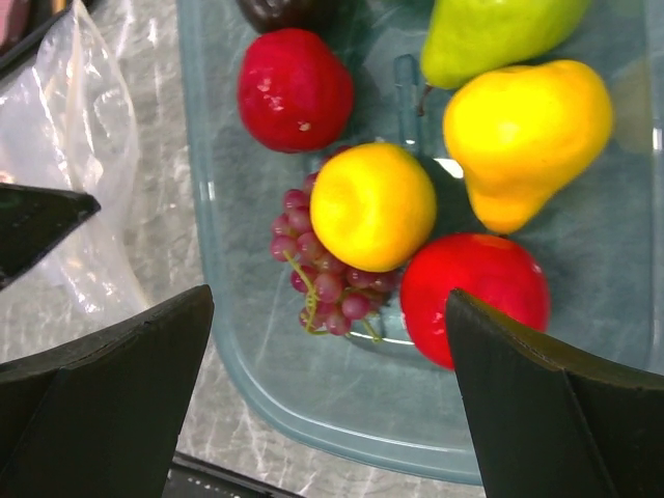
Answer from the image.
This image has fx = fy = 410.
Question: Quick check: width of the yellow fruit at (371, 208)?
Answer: The yellow fruit at (371, 208): about 2.8 in.

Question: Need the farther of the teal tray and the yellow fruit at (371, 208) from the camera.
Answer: The teal tray, by depth.

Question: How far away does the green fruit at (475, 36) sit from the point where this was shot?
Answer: Looks like 7.9 in.

